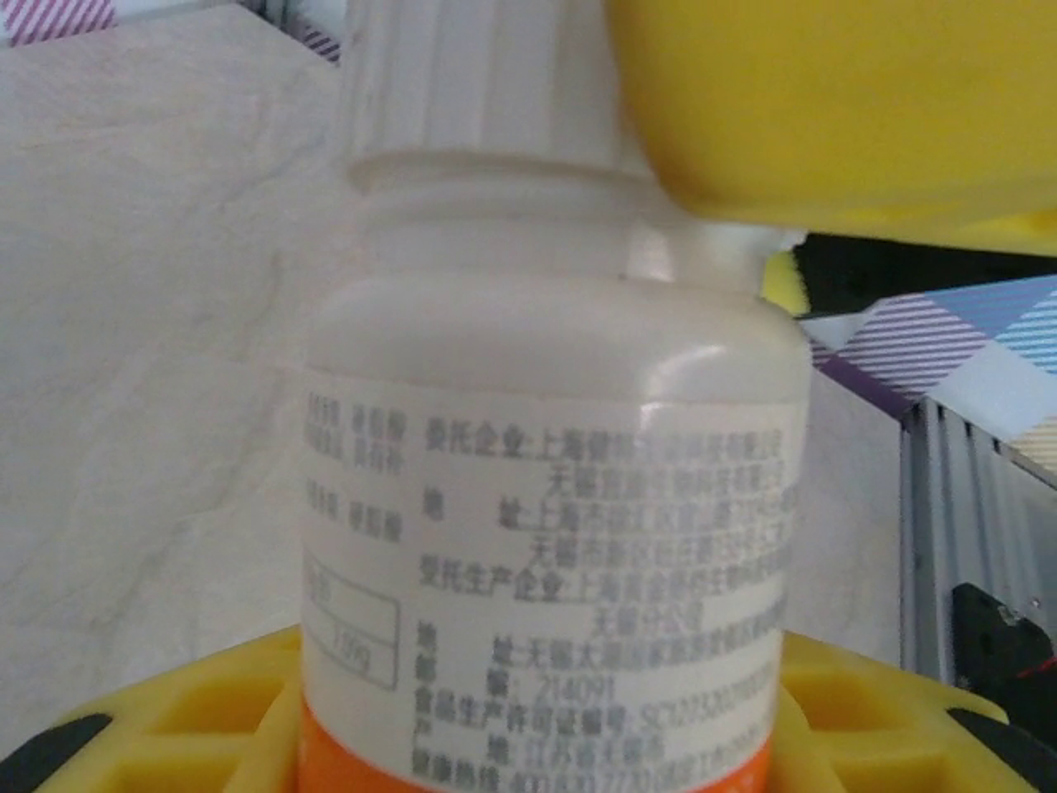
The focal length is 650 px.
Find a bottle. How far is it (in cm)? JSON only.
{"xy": [555, 395], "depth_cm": 4.6}
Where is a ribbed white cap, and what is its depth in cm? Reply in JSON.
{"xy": [497, 78], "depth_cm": 4.8}
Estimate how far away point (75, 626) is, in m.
0.247
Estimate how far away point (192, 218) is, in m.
0.403
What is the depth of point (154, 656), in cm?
25.0
